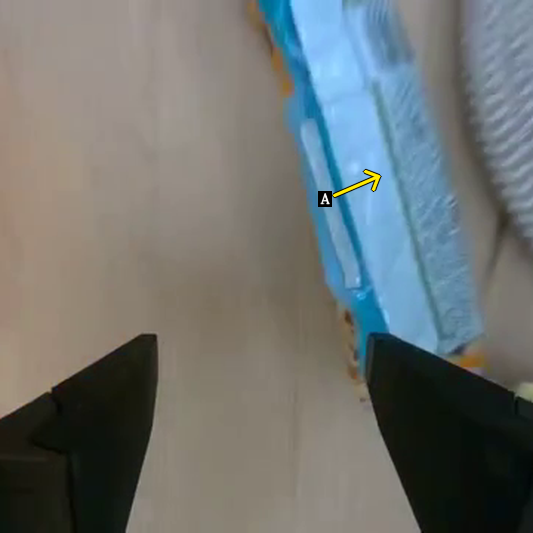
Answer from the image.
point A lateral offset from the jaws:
right: 3.7 centimetres
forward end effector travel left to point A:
3.3 centimetres
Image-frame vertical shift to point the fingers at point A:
up
